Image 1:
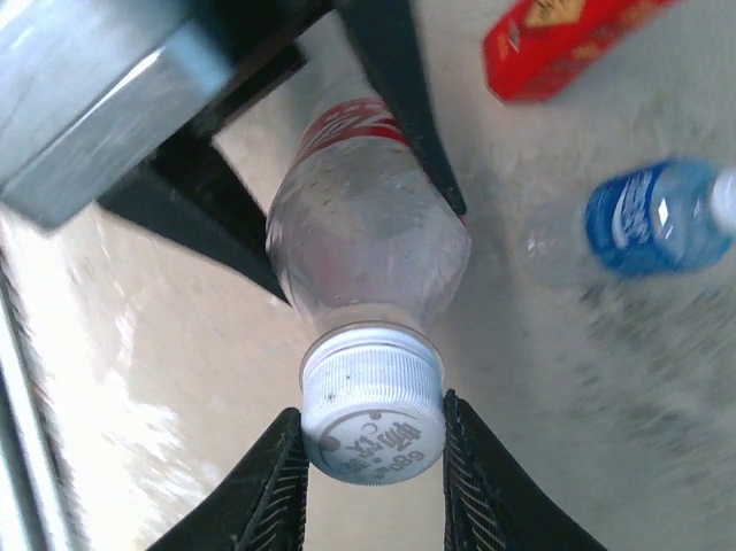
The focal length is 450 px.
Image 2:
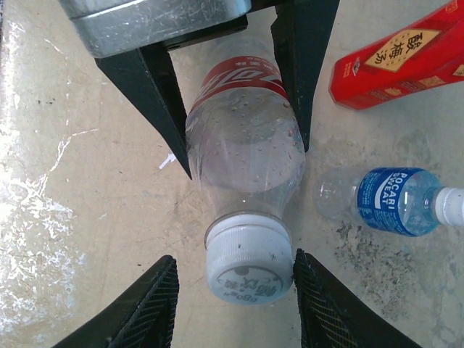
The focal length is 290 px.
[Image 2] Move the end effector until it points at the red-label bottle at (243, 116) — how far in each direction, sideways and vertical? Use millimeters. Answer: 3 mm right and 36 mm up
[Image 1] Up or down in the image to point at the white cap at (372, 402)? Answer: up
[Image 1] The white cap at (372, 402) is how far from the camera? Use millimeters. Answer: 83 mm
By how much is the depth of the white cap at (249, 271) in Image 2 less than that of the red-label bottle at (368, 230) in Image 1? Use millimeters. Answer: 33 mm
